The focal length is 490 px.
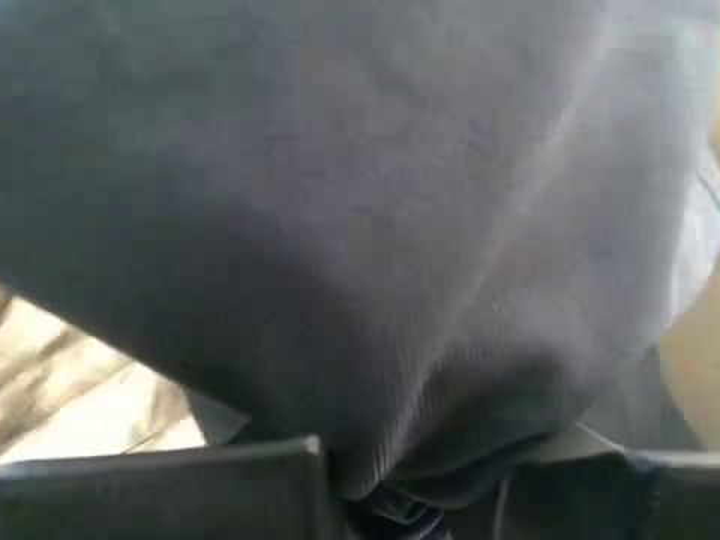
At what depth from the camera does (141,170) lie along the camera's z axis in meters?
0.077

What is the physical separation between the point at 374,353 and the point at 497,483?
24mm

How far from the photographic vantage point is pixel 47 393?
264 millimetres

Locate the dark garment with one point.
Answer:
[416, 480]

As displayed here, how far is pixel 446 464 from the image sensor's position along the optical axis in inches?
2.84

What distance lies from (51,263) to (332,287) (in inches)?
1.78

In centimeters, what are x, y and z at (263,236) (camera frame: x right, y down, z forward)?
(-1.5, -0.5, 7.4)

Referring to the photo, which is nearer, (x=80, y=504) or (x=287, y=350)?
(x=80, y=504)

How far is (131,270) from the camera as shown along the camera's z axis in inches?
2.96

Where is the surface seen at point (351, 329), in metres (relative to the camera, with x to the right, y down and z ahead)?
(-0.001, 0.009, 0.071)

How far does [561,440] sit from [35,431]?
28.8 centimetres

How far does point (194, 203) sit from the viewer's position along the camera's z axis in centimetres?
7.6

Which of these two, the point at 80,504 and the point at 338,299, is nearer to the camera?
the point at 80,504

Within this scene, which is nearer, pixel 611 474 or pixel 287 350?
pixel 611 474

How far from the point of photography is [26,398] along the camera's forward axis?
262mm

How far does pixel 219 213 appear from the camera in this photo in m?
0.075

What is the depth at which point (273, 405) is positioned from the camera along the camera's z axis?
0.242 ft
